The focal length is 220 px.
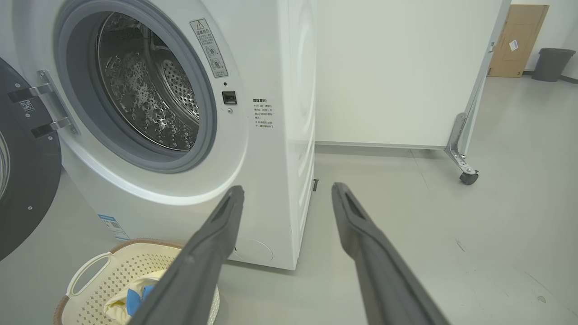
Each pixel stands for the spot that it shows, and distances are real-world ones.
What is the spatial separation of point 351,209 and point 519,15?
3035 mm

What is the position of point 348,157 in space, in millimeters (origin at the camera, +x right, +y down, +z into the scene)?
(284, -21, 1056)

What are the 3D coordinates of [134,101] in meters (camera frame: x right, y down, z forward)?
(-0.341, -0.135, 0.493)

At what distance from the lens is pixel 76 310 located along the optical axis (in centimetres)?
41.7

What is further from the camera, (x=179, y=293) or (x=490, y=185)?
(x=490, y=185)

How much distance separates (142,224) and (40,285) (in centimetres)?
34.5

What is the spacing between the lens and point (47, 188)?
432 mm

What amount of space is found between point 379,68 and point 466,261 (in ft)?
2.25

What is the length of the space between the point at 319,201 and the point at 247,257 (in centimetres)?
34.1

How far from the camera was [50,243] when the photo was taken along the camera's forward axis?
0.70 metres

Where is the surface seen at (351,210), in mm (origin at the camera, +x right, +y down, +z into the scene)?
(28, 21, 98)

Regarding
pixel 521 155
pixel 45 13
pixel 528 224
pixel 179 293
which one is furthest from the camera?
pixel 521 155

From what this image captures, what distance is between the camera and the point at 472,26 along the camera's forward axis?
0.72 m

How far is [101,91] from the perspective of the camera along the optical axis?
0.45m

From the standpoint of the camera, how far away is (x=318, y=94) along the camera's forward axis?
0.94 metres

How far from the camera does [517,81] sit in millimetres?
2077

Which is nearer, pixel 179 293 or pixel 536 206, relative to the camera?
pixel 179 293

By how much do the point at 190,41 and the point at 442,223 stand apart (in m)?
0.81

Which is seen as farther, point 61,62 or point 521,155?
point 521,155

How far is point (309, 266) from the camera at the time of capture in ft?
1.95

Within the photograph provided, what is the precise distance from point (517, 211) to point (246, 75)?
94.3cm

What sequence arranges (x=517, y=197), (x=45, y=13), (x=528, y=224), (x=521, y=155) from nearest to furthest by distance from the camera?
(x=45, y=13), (x=528, y=224), (x=517, y=197), (x=521, y=155)

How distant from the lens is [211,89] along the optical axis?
0.35 m
